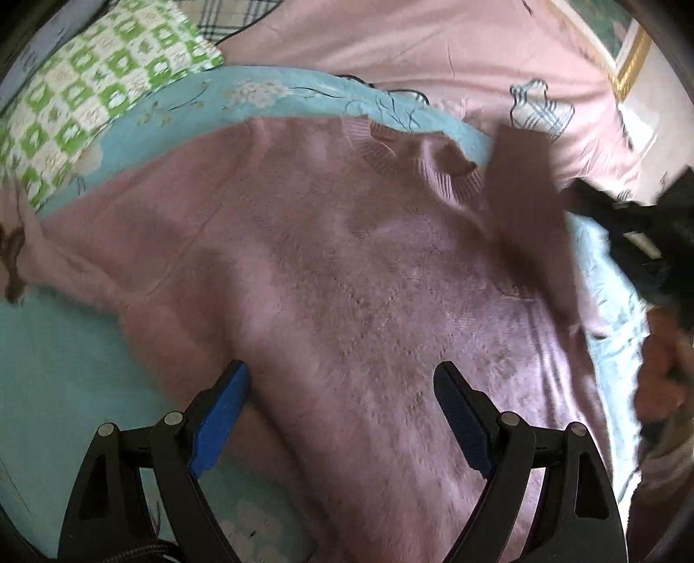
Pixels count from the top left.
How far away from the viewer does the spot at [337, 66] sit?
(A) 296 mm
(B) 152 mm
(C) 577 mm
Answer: (A)
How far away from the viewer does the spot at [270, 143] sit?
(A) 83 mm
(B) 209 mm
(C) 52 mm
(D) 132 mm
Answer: (B)
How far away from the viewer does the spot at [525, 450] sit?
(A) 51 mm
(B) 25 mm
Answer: (A)
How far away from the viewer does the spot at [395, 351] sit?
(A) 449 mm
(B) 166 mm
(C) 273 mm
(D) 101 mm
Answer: (B)
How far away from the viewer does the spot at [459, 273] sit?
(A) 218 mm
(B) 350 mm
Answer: (A)
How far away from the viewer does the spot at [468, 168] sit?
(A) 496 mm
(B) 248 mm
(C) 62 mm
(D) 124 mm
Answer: (B)
